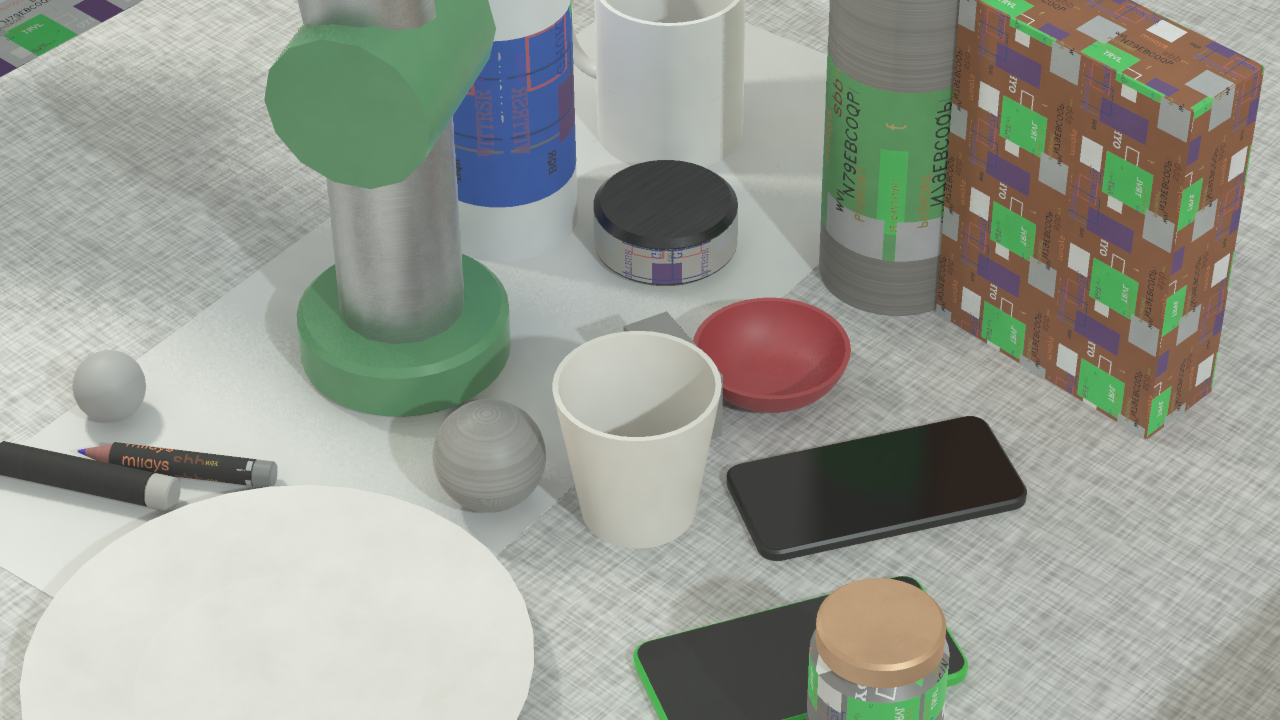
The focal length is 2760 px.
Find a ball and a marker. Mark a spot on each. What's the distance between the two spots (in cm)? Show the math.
Ball: pixel (489, 455), depth ≈ 142.2 cm
Marker: pixel (187, 464), depth ≈ 147.5 cm
Offset across the image ≈ 16.5 cm
Depth offset = 147.5 - 142.2 = 5.3 cm
Straight-line distance = √(offset across the image² + depth offset²) = √(16.5² + 5.3²) = 17.3 cm
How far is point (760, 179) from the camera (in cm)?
168.7
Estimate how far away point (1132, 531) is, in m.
1.45
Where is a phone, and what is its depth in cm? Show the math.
Pixel: (874, 488)
Edge pixels: (741, 516), (1008, 458)
Apparent size = √((1008 - 741)² + (516 - 458)²) = 273 px
Real size ≈ 15.0 cm
Distance = focal length · real size / apparent size = 2760 · 15.0 / 273 = 151.6 cm
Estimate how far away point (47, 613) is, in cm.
138.5
